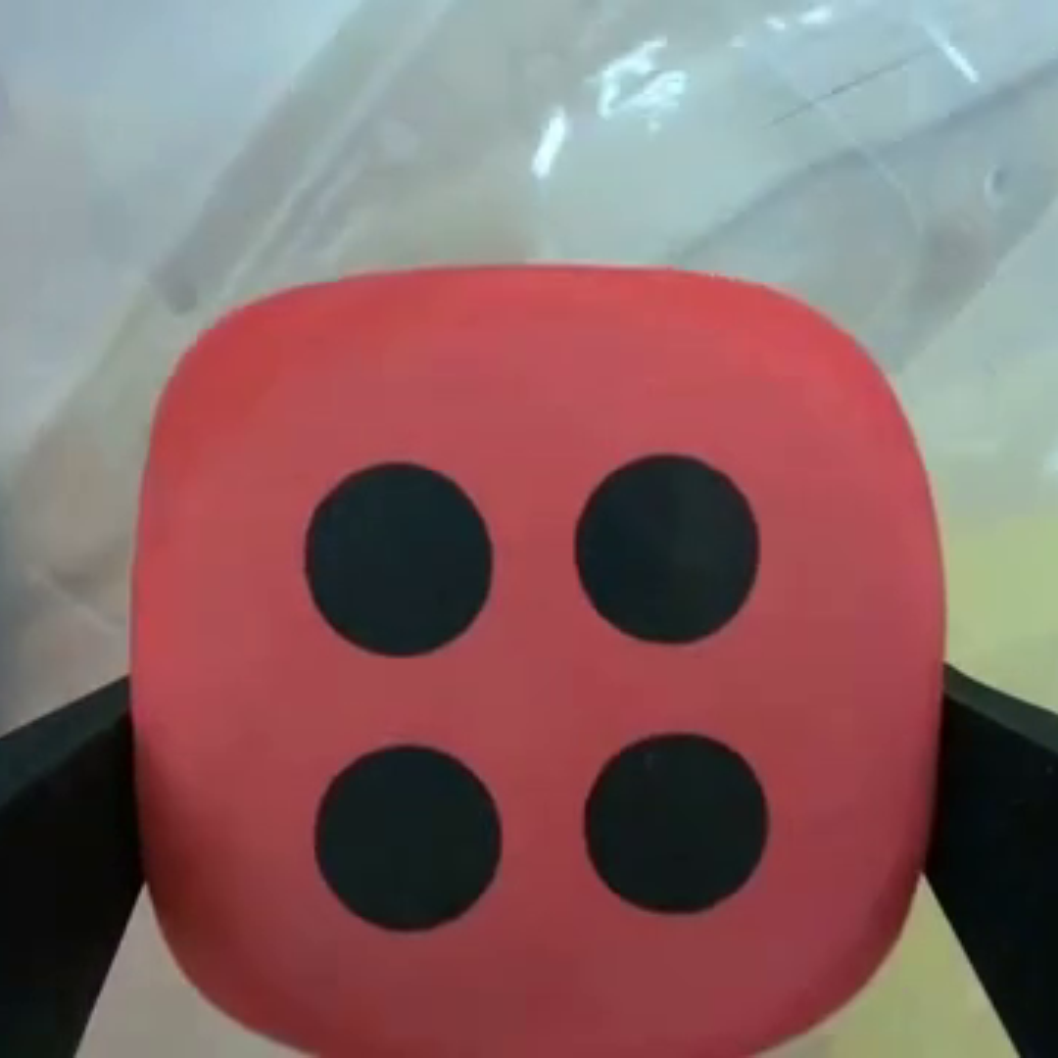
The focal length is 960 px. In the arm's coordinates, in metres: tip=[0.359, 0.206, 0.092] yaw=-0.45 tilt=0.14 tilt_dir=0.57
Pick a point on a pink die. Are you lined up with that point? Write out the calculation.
Pink die: at (539, 648)
Going straight down, the gripper lands at: (527, 705)
Error right in the image ≈ -0.003 m
Error up in the image ≈ 0.016 m
Image right, in the arm's axes = (cos(yaw), sin(yaw)) = (cos(-0.45), sin(-0.45)) = (0.900, -0.435)
Image up, in the arm's axes = (-sin(yaw), cos(yaw)) = (0.435, 0.900)
Move = error right × image right + error up × image up = -0.003 × (0.900, -0.435) + 0.016 × (0.435, 0.900) = (0.004, 0.016) m
Target = tip + move = (0.359, 0.206) + (0.004, 0.016) = (0.363, 0.222) m
Distance to move = √(0.004² + 0.016²) = 0.016 m
Lined up (within 0.02 m)? 0.016 < 0.02, so yes
